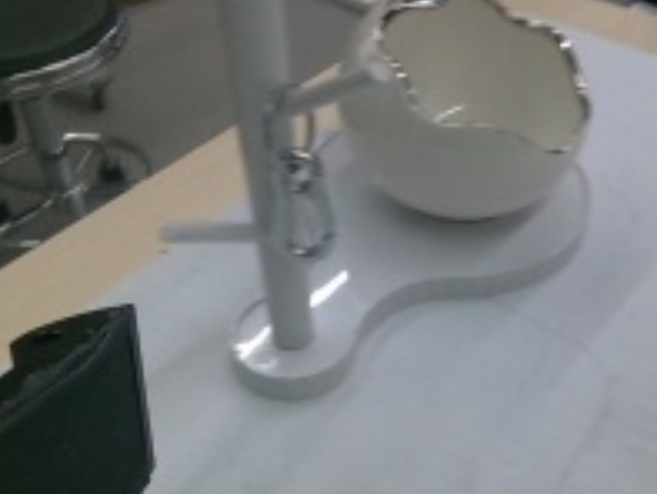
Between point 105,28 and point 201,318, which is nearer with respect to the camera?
point 201,318

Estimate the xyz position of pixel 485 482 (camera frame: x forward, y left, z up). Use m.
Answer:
(0.291, -0.065, -0.098)

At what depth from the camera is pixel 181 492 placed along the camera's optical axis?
296mm

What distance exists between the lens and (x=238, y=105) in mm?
256

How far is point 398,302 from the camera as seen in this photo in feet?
1.19

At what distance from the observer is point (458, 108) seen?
0.42 metres

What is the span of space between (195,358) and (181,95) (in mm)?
1517

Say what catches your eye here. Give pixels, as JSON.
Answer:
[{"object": "key ring", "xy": [301, 205]}]

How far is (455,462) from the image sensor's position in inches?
11.76

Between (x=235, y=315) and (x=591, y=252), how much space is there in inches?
7.79

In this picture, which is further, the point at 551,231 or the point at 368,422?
the point at 551,231

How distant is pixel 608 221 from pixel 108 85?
5.276 ft

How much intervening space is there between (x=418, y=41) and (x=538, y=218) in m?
0.12

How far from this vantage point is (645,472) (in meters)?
0.29

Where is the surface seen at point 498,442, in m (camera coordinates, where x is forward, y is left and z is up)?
(0.305, -0.074, -0.085)

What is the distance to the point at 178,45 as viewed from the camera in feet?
6.47

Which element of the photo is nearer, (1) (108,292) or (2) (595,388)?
(2) (595,388)

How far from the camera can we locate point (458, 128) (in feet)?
1.08
